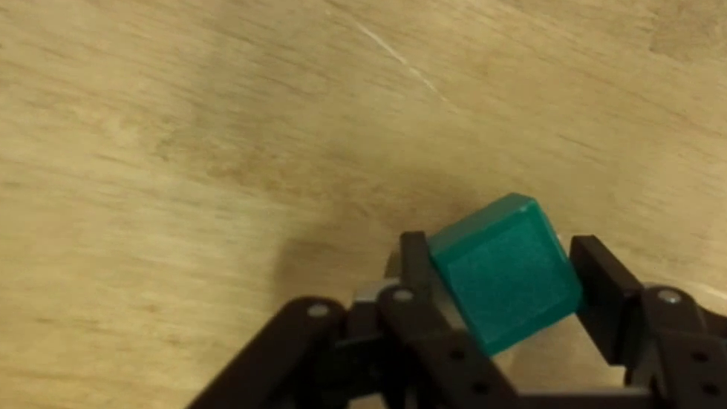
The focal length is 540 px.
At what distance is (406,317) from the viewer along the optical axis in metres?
0.114

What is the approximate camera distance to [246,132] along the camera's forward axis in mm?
170

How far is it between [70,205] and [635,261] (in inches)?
7.14

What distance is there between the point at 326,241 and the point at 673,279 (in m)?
0.121

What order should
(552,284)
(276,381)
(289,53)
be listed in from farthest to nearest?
(289,53), (552,284), (276,381)

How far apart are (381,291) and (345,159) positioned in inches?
2.29

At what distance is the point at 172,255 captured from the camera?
172mm

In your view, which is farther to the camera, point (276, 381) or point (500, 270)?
point (500, 270)

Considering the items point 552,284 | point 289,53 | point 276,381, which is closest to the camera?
point 276,381

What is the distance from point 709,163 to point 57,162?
0.207 metres

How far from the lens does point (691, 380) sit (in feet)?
0.276

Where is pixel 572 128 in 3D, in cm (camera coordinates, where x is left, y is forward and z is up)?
(-6.9, 17.5, 2.5)

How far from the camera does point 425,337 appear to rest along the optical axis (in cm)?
9.9

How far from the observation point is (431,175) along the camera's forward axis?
174mm

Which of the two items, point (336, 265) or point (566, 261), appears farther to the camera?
point (336, 265)

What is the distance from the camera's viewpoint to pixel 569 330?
0.182 metres

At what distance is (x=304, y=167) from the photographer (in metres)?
0.172

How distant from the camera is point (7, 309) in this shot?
0.171m

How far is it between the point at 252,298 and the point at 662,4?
163 mm

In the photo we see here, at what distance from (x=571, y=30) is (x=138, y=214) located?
0.480 ft

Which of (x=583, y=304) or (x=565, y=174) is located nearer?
(x=583, y=304)

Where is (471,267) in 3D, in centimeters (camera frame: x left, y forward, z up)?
(-3.0, 14.8, -1.7)

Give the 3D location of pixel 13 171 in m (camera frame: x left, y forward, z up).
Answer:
(0.101, 0.167, 0.009)
